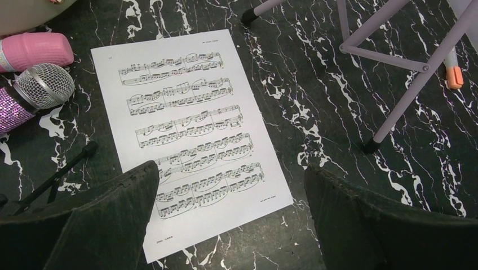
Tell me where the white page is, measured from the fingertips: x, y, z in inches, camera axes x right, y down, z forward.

[-1.8, -1.0, 7.8]

